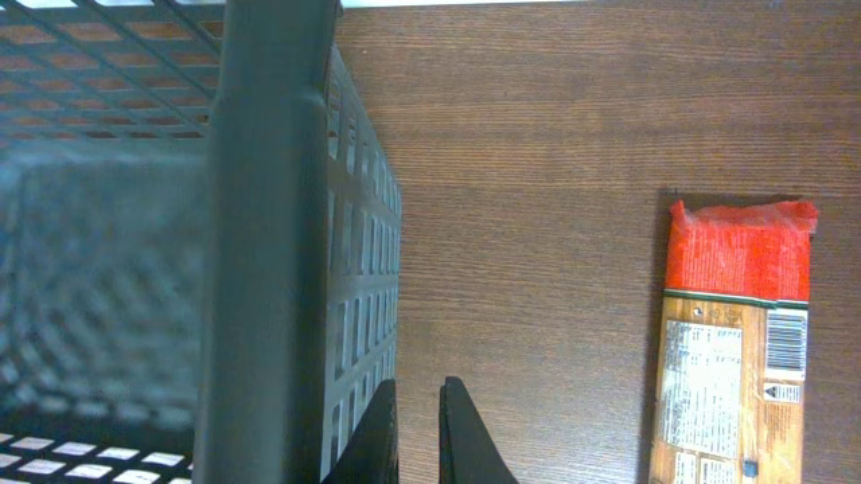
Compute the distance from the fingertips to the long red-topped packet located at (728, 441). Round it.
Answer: 27 cm.
